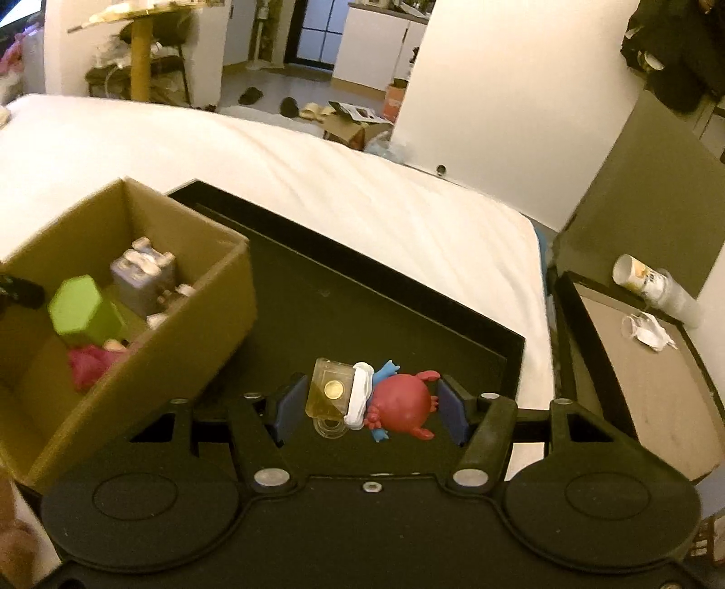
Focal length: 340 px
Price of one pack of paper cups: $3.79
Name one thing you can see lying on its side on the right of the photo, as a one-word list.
Cup
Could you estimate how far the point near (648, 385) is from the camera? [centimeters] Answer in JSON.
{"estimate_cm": 36.4}
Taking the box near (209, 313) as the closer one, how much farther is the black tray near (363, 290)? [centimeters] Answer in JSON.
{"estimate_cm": 14.2}
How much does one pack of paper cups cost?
One pack of paper cups costs $3.79.
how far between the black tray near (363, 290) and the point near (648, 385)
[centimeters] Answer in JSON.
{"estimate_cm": 43.9}
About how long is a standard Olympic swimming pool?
A standard Olympic swimming pool is 50 metres long.
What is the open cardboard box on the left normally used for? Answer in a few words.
Holding or storing things
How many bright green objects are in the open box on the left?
There is one bright green object in the box.
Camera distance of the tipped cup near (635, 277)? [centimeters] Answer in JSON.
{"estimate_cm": 47.2}
